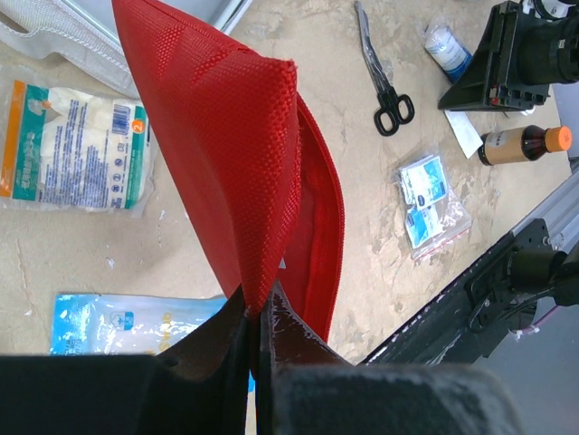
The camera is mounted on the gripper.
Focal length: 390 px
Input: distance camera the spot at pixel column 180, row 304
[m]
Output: 0.32 m.
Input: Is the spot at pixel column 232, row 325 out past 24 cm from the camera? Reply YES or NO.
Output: NO.
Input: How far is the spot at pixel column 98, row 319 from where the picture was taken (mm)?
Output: 290 mm.
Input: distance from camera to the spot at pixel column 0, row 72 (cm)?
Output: 25 cm.
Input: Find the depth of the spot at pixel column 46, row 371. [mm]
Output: 33 mm.
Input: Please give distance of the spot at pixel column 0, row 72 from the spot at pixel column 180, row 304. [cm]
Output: 21 cm.
